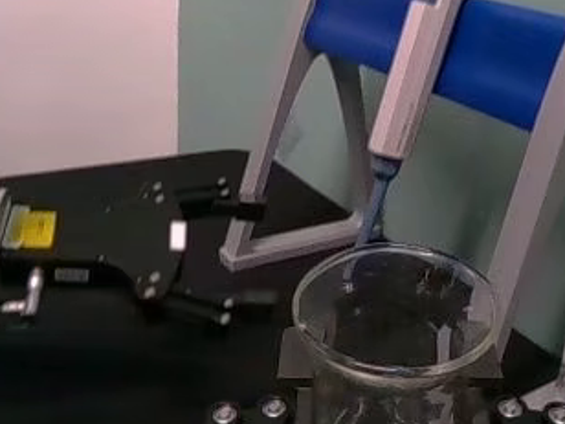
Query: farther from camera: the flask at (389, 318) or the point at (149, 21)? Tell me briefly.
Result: The point at (149, 21), it's more distant.
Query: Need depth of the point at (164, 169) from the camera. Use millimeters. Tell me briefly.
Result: 861mm, roughly.
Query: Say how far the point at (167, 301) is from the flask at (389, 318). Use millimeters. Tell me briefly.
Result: approx 242mm
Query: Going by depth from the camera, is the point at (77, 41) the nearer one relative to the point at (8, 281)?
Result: no
